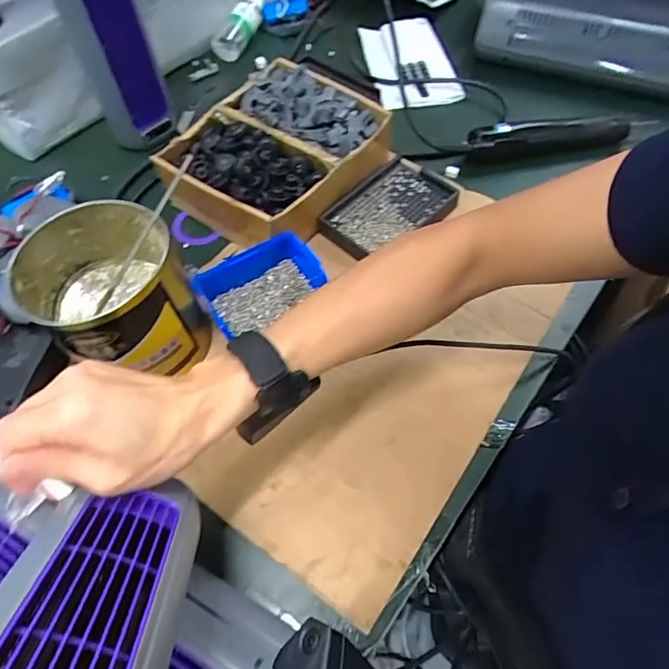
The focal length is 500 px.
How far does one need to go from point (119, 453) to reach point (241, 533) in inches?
6.50

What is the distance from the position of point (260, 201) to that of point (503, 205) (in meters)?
0.243

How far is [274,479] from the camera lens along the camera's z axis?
1.353 feet

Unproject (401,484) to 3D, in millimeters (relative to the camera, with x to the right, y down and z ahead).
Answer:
(55, 124, 412)

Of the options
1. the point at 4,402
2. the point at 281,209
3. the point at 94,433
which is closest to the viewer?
the point at 94,433

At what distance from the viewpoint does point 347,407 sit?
1.426 feet

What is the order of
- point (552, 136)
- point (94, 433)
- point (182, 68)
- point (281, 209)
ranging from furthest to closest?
point (182, 68) → point (552, 136) → point (281, 209) → point (94, 433)

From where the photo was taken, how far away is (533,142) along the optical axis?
1.982 feet

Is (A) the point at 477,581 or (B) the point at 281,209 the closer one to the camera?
(A) the point at 477,581

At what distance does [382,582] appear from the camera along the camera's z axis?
37.0cm

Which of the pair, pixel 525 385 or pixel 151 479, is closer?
pixel 151 479

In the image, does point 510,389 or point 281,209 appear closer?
point 510,389

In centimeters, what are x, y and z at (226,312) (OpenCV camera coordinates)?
(-10.3, -2.1, 47.8)

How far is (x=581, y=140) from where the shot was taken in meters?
0.611

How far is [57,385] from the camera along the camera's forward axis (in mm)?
270

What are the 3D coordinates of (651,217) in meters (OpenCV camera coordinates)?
(0.186, -0.069, 0.293)

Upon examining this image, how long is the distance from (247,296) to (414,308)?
202 mm

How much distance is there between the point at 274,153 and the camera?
1.701ft

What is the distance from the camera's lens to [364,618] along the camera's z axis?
0.360m

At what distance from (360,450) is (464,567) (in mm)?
140

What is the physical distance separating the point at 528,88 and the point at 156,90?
0.504 meters

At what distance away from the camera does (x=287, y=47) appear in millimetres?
798

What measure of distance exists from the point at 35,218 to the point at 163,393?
0.344 meters
